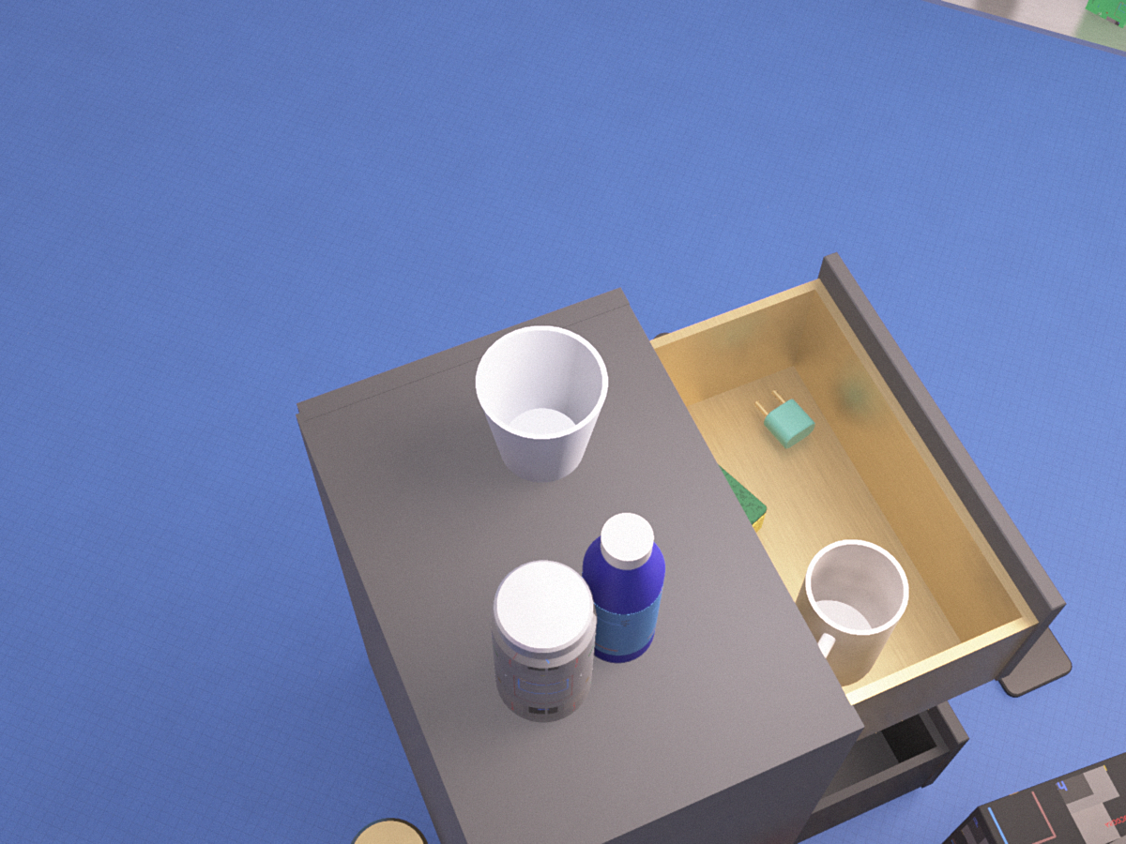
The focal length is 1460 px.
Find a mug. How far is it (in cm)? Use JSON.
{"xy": [854, 602], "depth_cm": 112.9}
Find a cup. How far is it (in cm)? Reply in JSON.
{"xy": [541, 399], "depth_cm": 103.0}
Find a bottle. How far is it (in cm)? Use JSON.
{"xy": [624, 587], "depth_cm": 85.4}
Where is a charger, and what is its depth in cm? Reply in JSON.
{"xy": [787, 421], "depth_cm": 120.0}
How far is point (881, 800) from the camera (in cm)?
137.2
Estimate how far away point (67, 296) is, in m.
1.695
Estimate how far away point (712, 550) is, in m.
0.988
